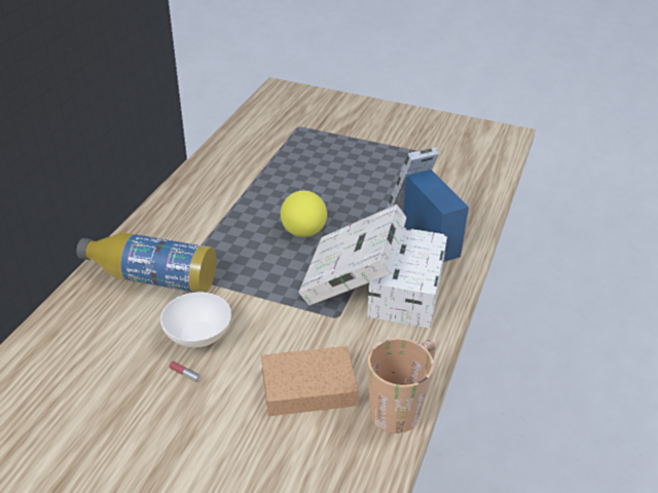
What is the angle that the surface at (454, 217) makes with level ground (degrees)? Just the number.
89
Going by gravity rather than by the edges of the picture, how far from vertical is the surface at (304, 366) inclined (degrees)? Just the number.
90
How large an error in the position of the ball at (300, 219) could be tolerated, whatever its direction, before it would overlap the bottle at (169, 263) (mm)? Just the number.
124
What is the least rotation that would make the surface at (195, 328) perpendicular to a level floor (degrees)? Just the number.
90
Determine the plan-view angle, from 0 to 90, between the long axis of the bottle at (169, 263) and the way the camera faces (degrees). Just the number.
77
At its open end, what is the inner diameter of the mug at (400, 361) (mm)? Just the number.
69
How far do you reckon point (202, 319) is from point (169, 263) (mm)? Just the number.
91
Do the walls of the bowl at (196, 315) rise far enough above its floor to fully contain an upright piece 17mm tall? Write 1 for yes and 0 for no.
1
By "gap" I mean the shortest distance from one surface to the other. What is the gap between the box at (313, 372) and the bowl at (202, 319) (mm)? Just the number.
62
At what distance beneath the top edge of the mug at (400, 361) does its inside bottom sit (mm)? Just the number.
88
